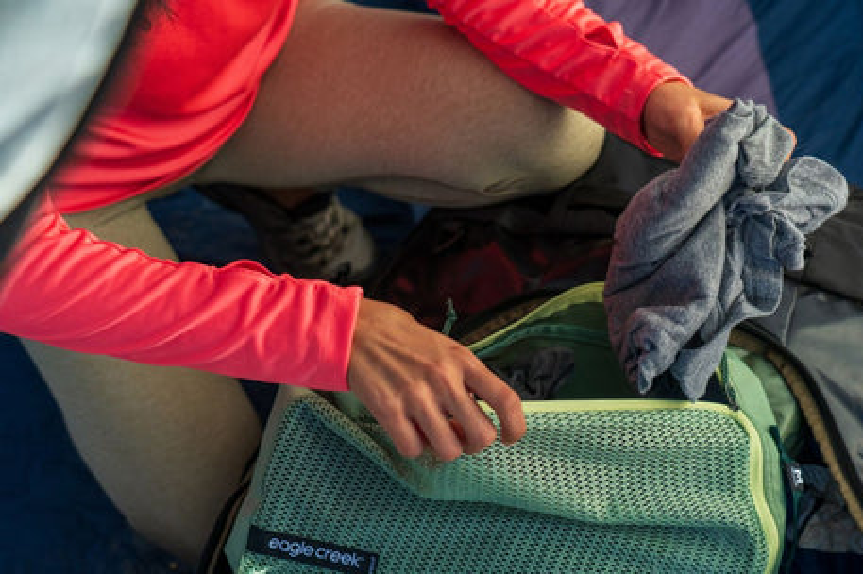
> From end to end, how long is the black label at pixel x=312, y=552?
Somewhere around 104 mm.
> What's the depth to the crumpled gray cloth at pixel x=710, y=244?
I'd estimate 1097 mm.
